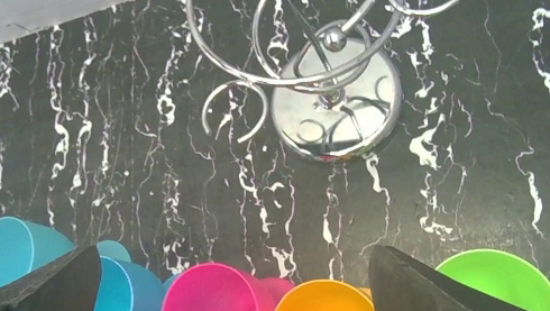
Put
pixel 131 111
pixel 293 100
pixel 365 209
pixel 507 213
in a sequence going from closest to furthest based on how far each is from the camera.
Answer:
pixel 507 213
pixel 365 209
pixel 293 100
pixel 131 111

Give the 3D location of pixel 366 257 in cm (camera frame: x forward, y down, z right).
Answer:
(50.0, 10.5, 9.3)

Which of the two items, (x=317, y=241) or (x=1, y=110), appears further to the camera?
(x=1, y=110)

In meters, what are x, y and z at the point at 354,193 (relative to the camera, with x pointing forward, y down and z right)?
(0.522, 0.041, 0.083)

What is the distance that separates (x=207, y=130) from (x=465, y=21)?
31.0 centimetres

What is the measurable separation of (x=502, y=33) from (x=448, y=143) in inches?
4.96

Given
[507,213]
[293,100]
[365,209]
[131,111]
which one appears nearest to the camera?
[507,213]

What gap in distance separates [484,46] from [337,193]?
0.21 metres

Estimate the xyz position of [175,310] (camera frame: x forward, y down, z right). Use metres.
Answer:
(0.380, 0.125, -0.080)

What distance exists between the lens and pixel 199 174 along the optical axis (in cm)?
58.6

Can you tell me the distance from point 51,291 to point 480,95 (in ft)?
1.60

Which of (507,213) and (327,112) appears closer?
(507,213)

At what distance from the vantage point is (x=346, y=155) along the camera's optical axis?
52.0cm

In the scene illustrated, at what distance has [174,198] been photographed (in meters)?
0.59

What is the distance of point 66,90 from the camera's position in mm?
690

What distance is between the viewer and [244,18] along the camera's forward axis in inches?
24.64

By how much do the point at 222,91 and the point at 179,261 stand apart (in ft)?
0.70

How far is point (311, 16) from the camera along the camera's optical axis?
597mm

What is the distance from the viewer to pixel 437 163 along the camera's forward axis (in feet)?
1.66

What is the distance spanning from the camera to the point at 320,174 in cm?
53.9

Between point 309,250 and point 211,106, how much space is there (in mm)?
218

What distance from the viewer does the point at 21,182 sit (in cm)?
67.3

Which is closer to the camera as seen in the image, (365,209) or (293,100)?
(365,209)
